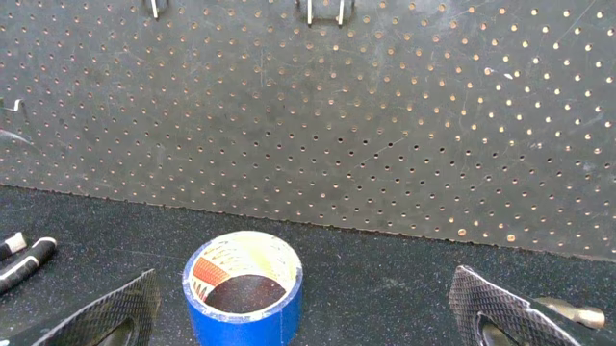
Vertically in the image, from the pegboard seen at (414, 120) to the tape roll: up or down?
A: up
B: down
B
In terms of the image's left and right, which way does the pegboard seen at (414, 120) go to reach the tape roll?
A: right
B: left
B
